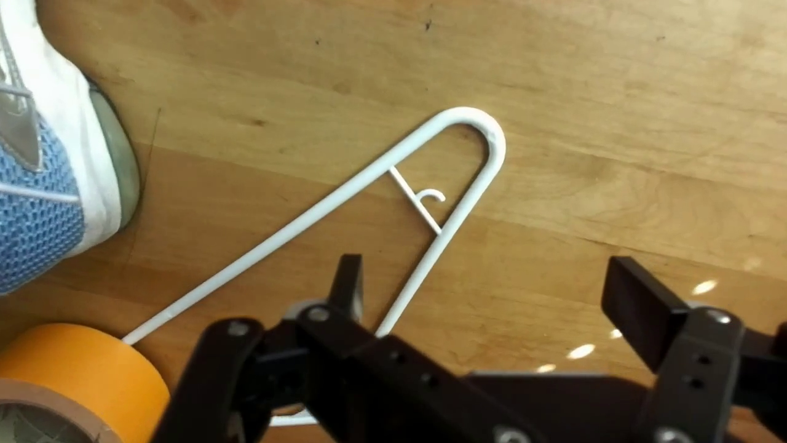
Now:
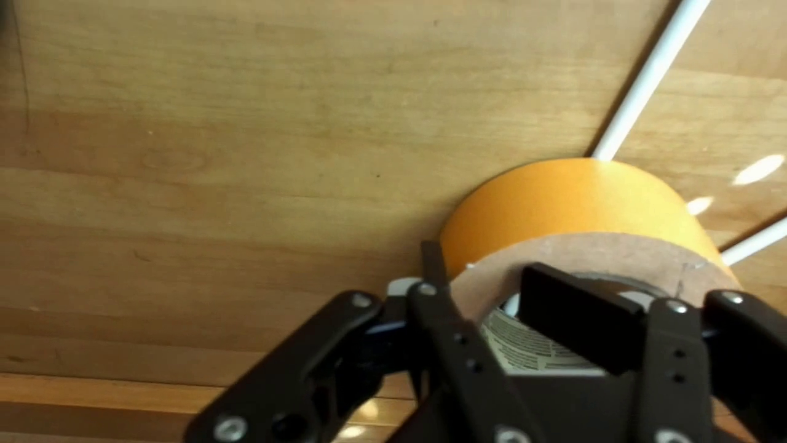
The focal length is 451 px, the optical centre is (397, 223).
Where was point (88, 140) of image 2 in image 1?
[158, 285]
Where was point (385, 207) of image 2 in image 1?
hidden
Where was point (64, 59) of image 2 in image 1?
[159, 243]
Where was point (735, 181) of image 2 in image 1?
[568, 356]
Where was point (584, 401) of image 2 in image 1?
on the gripper
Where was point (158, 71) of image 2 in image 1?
[213, 255]
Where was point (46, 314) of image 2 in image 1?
hidden
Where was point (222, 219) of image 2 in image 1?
hidden
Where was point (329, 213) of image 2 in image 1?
hidden
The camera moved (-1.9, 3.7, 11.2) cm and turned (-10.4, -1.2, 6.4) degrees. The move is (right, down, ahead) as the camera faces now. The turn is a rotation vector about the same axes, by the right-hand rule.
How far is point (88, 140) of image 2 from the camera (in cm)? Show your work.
Same point in image 1: (158, 285)
Lens distortion: small
Without the rotation = (158, 285) rotated by (10.4, 1.2, -6.4) degrees = (177, 228)
Disparity in x = 177 − 88 = 89 px
Pixels from centre = 177 − 397 = -220 px
Depth = (focal length × move right − pixels from centre × move ahead) / disparity = (451 × (-1.9) − (-220) × 11.2) / 89 = (-856.9 − (-2464)) / 89 = 1607.1 / 89 = 18.1 cm
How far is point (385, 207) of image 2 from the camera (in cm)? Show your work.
Same point in image 1: hidden, so can't triangulate
Depth by eye ≈ 20.2 cm
